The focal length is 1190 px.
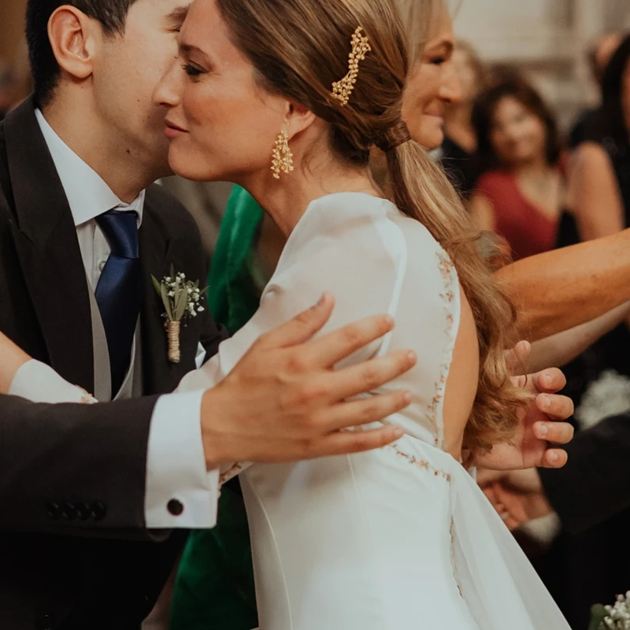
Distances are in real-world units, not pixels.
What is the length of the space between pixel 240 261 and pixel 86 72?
0.62 m

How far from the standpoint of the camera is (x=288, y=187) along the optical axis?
6.50ft

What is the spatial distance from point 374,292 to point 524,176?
169 inches

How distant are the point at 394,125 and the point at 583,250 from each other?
646mm

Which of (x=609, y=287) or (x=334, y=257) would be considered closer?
(x=334, y=257)

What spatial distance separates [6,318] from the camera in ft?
6.75

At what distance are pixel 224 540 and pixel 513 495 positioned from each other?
67 centimetres

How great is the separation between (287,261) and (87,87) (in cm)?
74

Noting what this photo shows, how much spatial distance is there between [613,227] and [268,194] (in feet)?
10.0

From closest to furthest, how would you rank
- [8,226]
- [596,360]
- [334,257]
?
[334,257]
[8,226]
[596,360]

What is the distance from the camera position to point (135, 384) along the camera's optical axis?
234cm

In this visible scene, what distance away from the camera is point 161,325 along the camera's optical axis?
2388 millimetres

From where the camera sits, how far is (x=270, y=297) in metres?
1.75

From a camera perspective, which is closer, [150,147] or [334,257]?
[334,257]

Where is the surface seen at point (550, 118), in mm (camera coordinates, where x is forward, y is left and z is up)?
(6092, -1210, 1008)

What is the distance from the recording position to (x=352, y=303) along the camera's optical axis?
5.72ft

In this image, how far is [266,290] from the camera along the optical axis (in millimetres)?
1772

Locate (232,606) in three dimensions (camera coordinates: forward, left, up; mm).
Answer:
(2630, 183, -650)

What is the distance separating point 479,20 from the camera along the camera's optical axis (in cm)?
874

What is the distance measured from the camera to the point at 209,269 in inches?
124

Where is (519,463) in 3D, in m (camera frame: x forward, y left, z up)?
(2.23, -0.39, -0.28)

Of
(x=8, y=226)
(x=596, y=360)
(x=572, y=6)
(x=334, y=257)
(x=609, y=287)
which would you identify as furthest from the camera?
(x=572, y=6)
